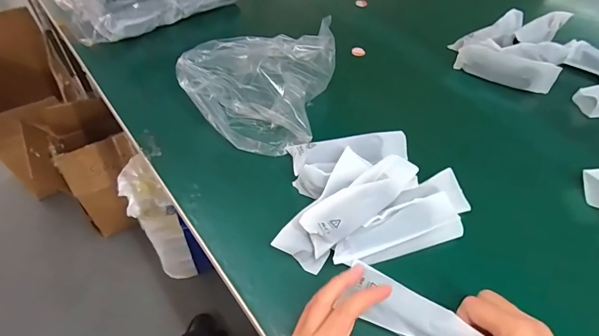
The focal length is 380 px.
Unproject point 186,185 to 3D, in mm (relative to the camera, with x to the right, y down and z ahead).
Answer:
(-148, 23, 489)

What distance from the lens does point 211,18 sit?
2.413ft

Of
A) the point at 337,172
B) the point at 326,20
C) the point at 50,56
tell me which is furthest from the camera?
the point at 50,56

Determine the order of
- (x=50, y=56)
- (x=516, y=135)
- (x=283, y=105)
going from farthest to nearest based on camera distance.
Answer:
(x=50, y=56) > (x=516, y=135) > (x=283, y=105)

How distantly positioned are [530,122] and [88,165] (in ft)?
3.438

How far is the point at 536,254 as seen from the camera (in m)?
0.612

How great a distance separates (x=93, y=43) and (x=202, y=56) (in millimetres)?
227

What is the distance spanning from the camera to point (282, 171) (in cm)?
52.4

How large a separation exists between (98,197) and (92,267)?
0.950 feet

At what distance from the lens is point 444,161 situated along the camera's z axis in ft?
2.378

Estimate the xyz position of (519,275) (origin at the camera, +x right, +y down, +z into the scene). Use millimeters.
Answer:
(357, 175, 620)

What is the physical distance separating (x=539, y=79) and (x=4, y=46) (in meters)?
1.587

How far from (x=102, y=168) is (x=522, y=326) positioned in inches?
41.73

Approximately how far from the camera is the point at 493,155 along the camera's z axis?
685 millimetres

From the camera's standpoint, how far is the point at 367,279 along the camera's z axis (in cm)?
38.9

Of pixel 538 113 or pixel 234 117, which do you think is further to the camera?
pixel 538 113

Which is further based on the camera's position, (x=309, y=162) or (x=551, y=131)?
(x=551, y=131)

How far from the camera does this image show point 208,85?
526 millimetres

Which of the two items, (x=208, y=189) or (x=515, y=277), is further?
(x=515, y=277)

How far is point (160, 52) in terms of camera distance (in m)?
0.693

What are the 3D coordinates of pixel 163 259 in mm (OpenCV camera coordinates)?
(-399, 269, 1099)

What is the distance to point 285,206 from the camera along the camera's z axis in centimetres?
52.8

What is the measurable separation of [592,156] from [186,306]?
1.141m
